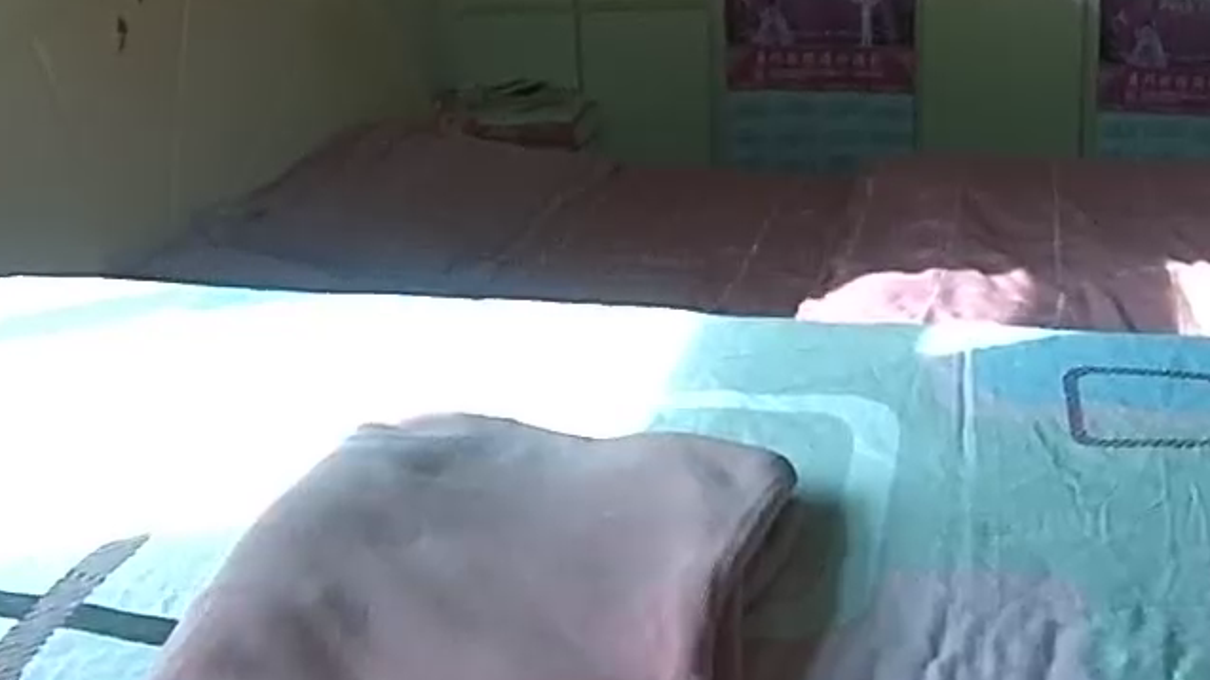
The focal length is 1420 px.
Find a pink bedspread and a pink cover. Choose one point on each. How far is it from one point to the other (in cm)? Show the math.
Pink bedspread: at (394, 204), depth ≈ 213.9 cm
Pink cover: at (477, 616), depth ≈ 58.6 cm
Difference in the image plane ≈ 61.1 cm
Depth difference = 213.9 − 58.6 = 155.3 cm
Straight-line distance = √(difference in the image plane² + depth difference²) = √(61.1² + 155.3²) = 166.9 cm
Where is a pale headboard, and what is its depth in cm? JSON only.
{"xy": [120, 23], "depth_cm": 171.8}
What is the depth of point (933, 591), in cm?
65.2
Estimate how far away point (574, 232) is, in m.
2.119
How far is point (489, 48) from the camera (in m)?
2.943
